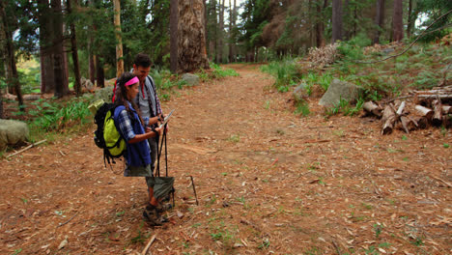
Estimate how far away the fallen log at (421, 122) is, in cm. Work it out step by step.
Edge pixels: (414, 124), (429, 124)
Real size ~ 30.3 cm
Size in the image = 429 - 414 = 15 px
Focal length ~ 290 px
Distance = focal length * real size / size in the image = 290 * 30.3 / 15 = 585.8 cm
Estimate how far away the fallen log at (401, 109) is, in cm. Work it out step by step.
Edge pixels: (404, 100), (397, 114)
Real size ~ 33.3 cm
Size in the image = sqrt((404 - 397)**2 + (114 - 100)**2) = 16 px
Distance = focal length * real size / size in the image = 290 * 33.3 / 16 = 603.6 cm
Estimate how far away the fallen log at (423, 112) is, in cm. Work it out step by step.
Edge pixels: (414, 107), (433, 113)
Real size ~ 39.4 cm
Size in the image = sqrt((433 - 414)**2 + (113 - 107)**2) = 20 px
Distance = focal length * real size / size in the image = 290 * 39.4 / 20 = 571.3 cm
